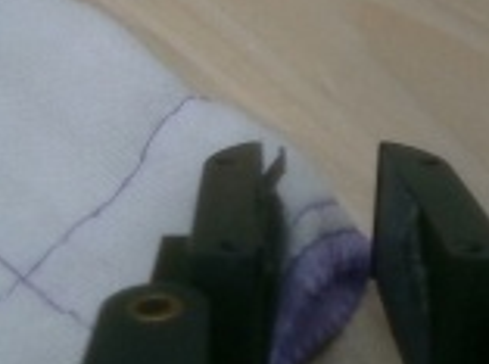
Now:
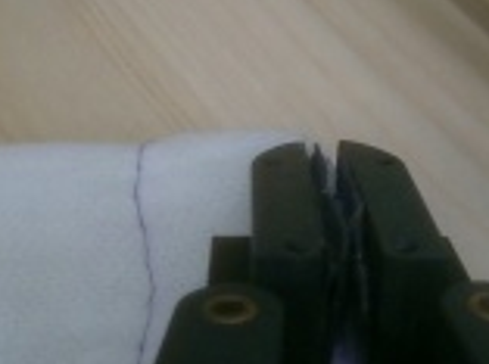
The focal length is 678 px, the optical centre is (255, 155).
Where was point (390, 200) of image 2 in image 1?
on the gripper
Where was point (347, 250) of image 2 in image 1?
on the gripper
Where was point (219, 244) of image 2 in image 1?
on the gripper
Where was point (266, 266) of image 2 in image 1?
on the gripper
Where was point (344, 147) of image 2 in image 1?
on the gripper
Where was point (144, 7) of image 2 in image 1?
out of view
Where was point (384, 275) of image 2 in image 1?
on the gripper
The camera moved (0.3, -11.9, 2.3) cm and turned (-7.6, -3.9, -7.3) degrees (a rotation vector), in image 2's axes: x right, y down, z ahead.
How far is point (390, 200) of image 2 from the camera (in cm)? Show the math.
In image 1: it moves with the camera, so can't triangulate
Depth: about 8.9 cm
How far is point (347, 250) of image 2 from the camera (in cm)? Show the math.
In image 1: it moves with the camera, so can't triangulate
Depth: about 9.0 cm
